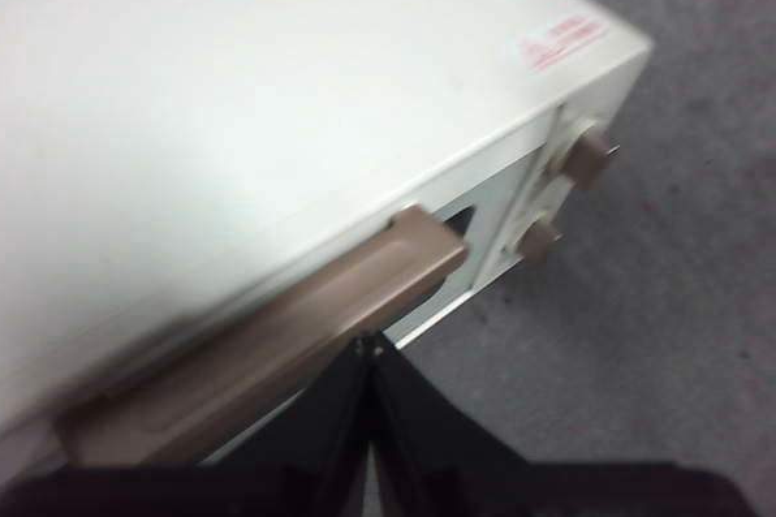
- delta to the oven at (244,115) (gripper frame): left by 0.048 metres, up by 0.035 metres, forward by 0.118 metres
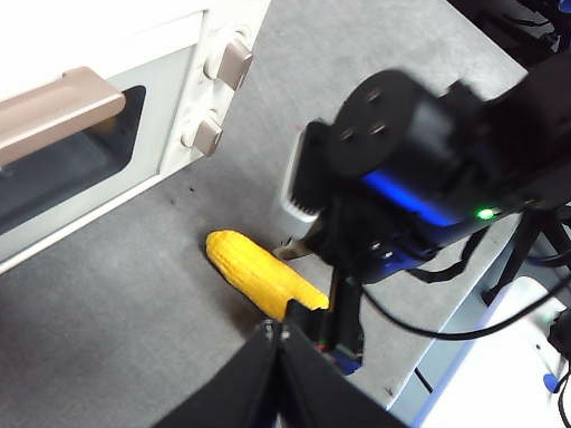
- delta to the oven at (80,112) (gripper frame): left by 0.088 metres, up by 0.043 metres, forward by 0.125 metres
